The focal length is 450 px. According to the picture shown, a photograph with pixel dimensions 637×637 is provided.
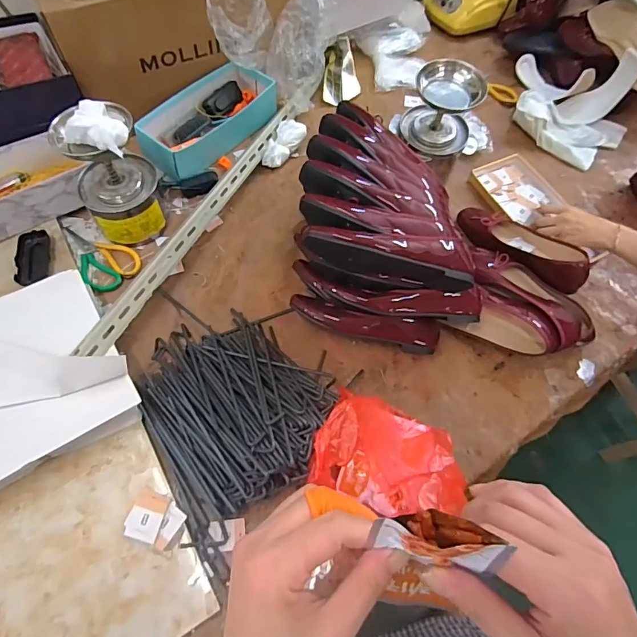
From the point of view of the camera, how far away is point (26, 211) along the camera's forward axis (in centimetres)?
78.1

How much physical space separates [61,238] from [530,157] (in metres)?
1.001

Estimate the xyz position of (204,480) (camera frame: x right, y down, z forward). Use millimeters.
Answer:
(-164, 227, 651)

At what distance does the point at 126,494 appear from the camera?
645 millimetres

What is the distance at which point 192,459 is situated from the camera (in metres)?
0.664

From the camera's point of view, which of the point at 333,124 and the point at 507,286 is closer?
the point at 333,124

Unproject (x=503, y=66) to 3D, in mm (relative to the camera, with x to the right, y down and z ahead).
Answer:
(489, -678, 1157)

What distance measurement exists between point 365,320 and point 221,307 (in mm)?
259

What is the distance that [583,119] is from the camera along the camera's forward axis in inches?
42.12

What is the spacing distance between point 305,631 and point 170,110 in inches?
36.97

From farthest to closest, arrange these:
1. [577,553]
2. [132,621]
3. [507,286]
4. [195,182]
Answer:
[195,182] → [507,286] → [132,621] → [577,553]

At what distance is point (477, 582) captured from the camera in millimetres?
239

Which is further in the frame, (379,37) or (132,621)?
(379,37)

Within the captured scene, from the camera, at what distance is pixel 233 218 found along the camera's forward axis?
88.4cm

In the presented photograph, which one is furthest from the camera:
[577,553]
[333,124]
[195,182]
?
[195,182]

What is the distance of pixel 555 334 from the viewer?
2.319 ft

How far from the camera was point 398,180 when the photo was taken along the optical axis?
2.091ft

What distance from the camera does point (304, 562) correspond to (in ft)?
0.747

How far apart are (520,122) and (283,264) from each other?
65.7 centimetres

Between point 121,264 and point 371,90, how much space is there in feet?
2.357

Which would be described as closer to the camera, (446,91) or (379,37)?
(446,91)

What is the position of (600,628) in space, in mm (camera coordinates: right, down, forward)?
(123, 134, 213)
